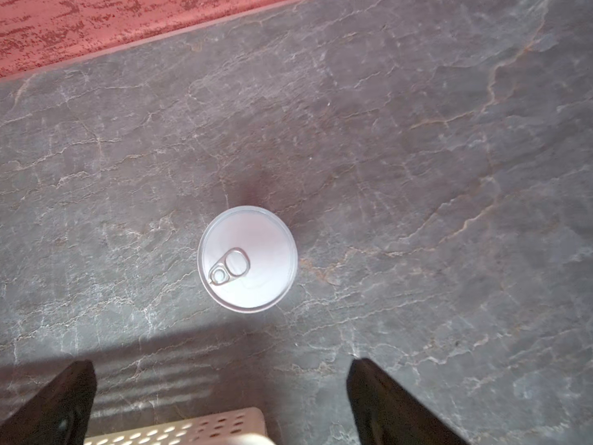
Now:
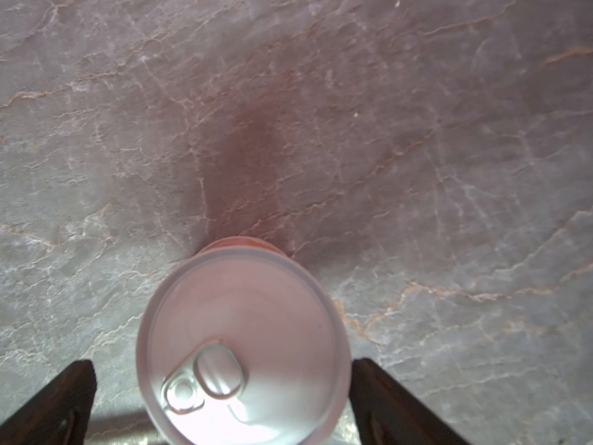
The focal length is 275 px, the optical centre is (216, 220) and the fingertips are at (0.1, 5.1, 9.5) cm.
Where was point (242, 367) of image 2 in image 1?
[247, 261]
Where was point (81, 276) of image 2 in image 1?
[156, 251]
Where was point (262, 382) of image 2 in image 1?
[257, 265]
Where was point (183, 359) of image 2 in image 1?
[219, 259]
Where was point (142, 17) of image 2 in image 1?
[195, 116]
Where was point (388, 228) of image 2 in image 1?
[333, 217]
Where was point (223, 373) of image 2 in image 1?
[238, 264]
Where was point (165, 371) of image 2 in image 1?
[210, 265]
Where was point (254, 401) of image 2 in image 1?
[254, 277]
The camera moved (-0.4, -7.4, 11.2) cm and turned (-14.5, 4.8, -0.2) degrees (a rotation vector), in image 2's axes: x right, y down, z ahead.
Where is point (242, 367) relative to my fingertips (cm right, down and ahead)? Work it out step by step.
In image 1: (247, 261)
Lens distortion: small
Without the rotation = (247, 261) rotated by (14.5, -4.8, 0.2) degrees = (224, 191)
Shift in y = 191 − 367 = -176 px
Pixels from centre = 191 − 220 = -29 px
Depth = (focal length × move down − pixels from centre × move ahead) ÷ shift = (275 × (-7.4) − (-29) × 11.2) ÷ (-176) = (-2035 − (-324.8)) ÷ (-176) = -1710.2 ÷ (-176) = 9.7 cm
Right of the camera ≈ 0.9 cm
Down from the camera ≈ 4.9 cm
Offset = (right, down, depth) − fingertips = (0.9, 4.9, 9.7) − (0.1, 5.1, 9.5) = (0.8, -0.2, 0.2) cm
Between the fingers? yes
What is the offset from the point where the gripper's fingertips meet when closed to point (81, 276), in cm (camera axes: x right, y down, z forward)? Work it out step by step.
In image 1: (156, 251)
Lens distortion: small
Without the rotation = (156, 251) rotated by (14.5, -4.8, 0.2) degrees = (131, 181)
Shift in y = 181 − 276 = -95 px
Pixels from centre = 181 − 220 = -39 px
Depth = (focal length × move down − pixels from centre × move ahead) ÷ shift = (275 × (-7.4) − (-39) × 11.2) ÷ (-95) = (-2035 − (-436.8)) ÷ (-95) = -1598.2 ÷ (-95) = 16.8 cm
Right of the camera ≈ -8.3 cm
Down from the camera ≈ 3.2 cm
Offset = (right, down, depth) − fingertips = (-8.3, 3.2, 16.8) − (0.1, 5.1, 9.5) = (-8.4, -1.9, 7.3) cm
Between the fingers? no
